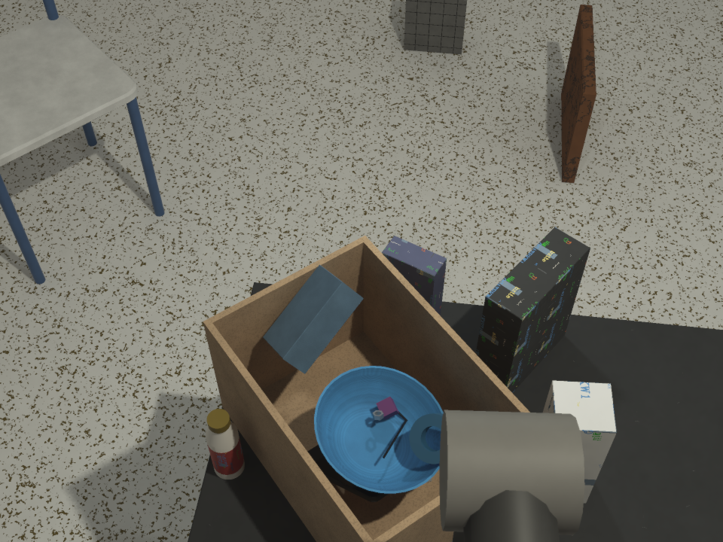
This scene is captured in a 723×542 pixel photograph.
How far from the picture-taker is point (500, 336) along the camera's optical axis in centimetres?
128.1

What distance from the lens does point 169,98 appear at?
2.972 metres

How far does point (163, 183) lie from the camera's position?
107.77 inches

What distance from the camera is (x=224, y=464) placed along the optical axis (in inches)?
50.21

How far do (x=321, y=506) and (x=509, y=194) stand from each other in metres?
1.727

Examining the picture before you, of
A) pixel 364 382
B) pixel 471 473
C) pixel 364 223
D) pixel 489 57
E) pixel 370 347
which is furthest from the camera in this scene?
pixel 489 57

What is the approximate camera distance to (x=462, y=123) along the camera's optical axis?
2.900 metres

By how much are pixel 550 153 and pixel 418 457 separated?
1814 mm

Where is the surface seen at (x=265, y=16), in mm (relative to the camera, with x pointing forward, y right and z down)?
(3246, -336, -892)

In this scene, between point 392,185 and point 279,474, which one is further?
point 392,185

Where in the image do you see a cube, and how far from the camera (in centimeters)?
[388, 407], 122.7 centimeters

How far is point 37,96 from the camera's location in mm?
2284

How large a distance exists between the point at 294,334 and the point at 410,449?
0.218m

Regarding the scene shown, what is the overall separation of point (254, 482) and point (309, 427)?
0.115 meters

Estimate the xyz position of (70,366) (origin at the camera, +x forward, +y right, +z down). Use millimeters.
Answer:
(2337, -733, 240)

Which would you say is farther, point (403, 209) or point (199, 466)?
point (403, 209)

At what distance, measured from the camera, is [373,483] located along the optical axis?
1.181 m

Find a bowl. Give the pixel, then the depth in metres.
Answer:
(370, 437), 1.232 metres

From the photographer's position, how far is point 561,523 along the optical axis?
696mm
